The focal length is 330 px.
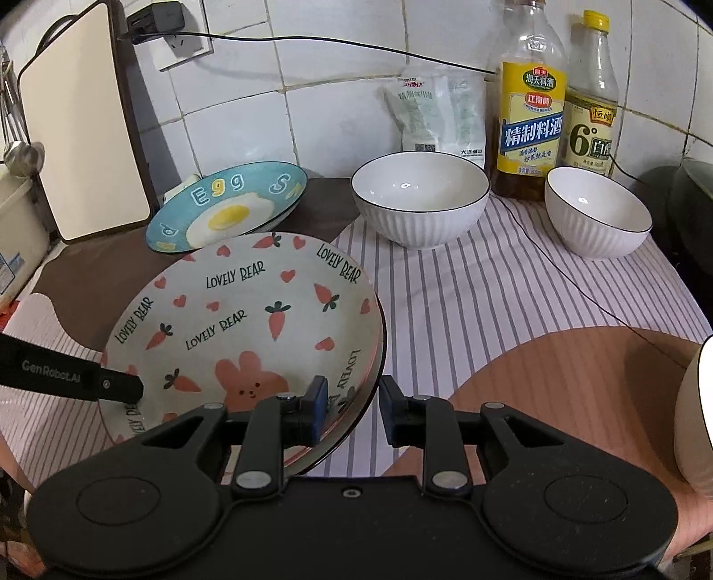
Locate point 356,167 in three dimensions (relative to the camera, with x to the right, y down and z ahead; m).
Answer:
(0.007, -0.185, 0.410)

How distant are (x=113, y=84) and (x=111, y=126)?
63 mm

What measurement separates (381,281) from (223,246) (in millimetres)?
130

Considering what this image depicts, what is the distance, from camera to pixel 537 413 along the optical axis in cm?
17.7

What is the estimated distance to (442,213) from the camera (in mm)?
227

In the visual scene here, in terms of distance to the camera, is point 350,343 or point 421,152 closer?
point 350,343

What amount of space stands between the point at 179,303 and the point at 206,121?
29.7cm

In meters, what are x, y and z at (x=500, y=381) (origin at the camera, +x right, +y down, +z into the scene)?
(0.096, 0.047, 0.197)

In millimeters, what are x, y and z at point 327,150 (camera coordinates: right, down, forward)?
(-32, -206, 397)

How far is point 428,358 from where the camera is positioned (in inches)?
8.51

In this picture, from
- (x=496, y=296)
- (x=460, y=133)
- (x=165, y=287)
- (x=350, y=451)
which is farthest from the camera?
(x=460, y=133)

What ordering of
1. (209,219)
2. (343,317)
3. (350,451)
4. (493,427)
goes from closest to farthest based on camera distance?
(493,427)
(350,451)
(343,317)
(209,219)

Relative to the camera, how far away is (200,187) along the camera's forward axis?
0.401m

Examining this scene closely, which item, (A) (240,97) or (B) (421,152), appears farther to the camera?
(A) (240,97)

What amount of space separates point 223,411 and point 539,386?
191 mm

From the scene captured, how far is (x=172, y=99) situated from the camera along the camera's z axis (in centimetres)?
33.9

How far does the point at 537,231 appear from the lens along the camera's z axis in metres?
0.300

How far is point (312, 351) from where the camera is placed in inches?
8.05

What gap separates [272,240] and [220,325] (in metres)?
0.073

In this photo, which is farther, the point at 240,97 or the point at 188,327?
the point at 240,97

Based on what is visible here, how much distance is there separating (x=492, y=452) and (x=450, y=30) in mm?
402

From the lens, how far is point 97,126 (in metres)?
0.312

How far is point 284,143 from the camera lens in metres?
0.393
